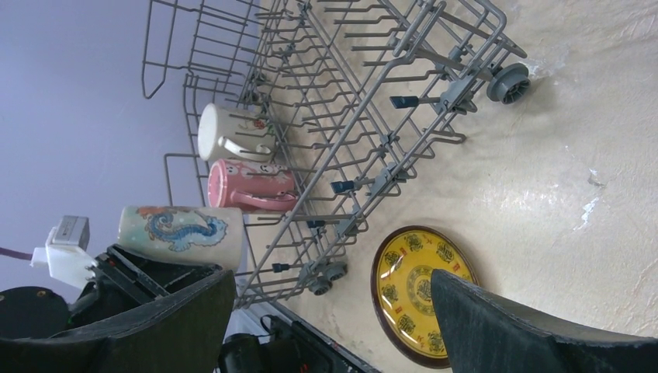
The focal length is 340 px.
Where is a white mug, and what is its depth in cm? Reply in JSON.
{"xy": [236, 135], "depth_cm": 57.8}
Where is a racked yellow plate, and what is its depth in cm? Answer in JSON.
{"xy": [417, 250], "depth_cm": 39.0}
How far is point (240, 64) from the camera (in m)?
0.743
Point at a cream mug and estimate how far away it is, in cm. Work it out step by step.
Position in the image: (192, 236)
Endpoints: (178, 263), (183, 207)
Apparent span = √((183 − 178)² + (263 − 207)²) = 56 px
Physical span ≈ 7.1 cm
Depth = focal length × physical span / apparent span = 340 × 7.1 / 56 = 43.1 cm
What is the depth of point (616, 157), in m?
0.247
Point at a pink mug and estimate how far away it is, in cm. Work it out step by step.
Position in the image: (240, 189)
Endpoints: (208, 182), (293, 190)
Apparent span = √((293 − 208)² + (190 − 182)²) = 85 px
Physical span ≈ 13.7 cm
Depth = focal length × physical span / apparent span = 340 × 13.7 / 85 = 54.8 cm
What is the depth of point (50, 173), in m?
0.593
